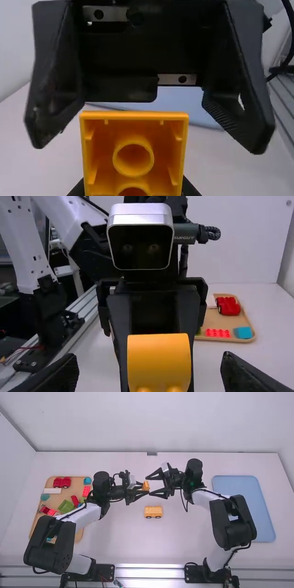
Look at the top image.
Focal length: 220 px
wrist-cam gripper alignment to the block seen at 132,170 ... 0 millimeters right, 24 millimeters up
